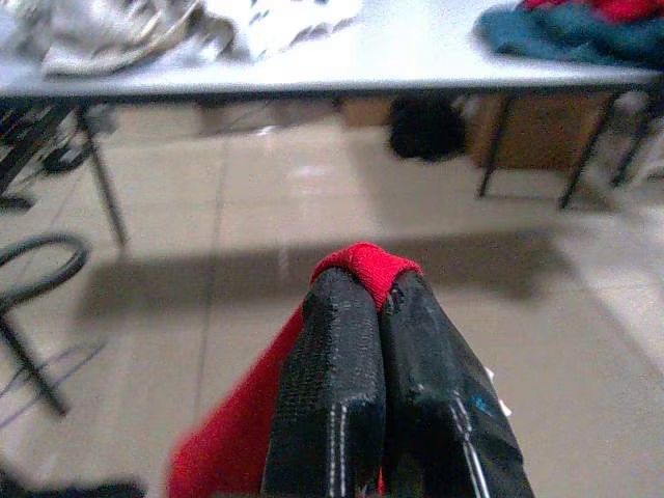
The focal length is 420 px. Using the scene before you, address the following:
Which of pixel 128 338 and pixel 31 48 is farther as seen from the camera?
pixel 128 338

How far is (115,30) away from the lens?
48.0 centimetres

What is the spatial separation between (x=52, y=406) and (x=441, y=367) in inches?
43.23

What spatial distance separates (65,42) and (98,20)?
2.16 inches

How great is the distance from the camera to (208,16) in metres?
0.532

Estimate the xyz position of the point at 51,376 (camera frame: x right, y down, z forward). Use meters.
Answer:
(-0.659, 0.296, 0.974)

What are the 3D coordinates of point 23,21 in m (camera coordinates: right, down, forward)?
(-0.379, -0.275, 0.512)

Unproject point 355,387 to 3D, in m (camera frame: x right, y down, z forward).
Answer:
(0.003, 0.019, 0.058)

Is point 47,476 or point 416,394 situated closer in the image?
point 416,394

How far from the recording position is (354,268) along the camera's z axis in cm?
8.2

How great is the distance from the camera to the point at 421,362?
0.205ft

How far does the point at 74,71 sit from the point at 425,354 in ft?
1.848

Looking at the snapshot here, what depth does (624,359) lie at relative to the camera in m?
0.981

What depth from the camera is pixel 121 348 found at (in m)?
1.019

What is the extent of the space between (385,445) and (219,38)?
587mm

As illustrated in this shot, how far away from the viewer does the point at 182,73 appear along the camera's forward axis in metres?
0.502

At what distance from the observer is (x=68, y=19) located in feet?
1.574

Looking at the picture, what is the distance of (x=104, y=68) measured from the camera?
48.3cm

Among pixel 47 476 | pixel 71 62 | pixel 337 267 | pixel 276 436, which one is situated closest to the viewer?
pixel 276 436

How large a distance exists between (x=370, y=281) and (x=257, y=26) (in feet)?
1.835

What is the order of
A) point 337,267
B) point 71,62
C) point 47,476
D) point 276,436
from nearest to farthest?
point 276,436, point 337,267, point 71,62, point 47,476

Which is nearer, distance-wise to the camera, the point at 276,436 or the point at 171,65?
the point at 276,436

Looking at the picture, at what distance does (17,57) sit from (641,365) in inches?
51.10
